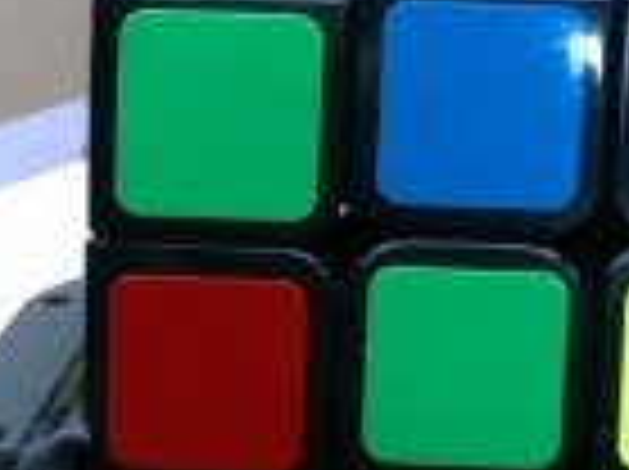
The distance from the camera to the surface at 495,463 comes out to 3.1in.
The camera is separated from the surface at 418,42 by 3.1in.
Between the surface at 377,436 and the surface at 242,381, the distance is 0.5in.
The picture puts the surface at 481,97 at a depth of 3.1in.
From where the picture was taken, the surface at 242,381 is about 3.1in away.
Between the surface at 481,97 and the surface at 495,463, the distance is 1.2in.
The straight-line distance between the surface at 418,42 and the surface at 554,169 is 0.6in.
